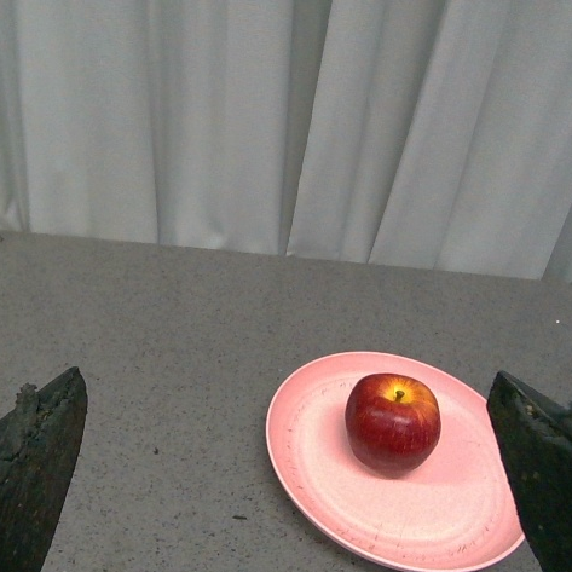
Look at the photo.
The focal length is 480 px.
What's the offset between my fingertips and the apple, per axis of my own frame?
right by 11.2 centimeters, down by 20.6 centimeters, forward by 20.0 centimeters
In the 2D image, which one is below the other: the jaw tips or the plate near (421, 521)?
the plate near (421, 521)
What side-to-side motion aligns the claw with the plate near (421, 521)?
right by 13.3 centimeters
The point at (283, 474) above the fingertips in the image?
no
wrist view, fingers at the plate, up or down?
down
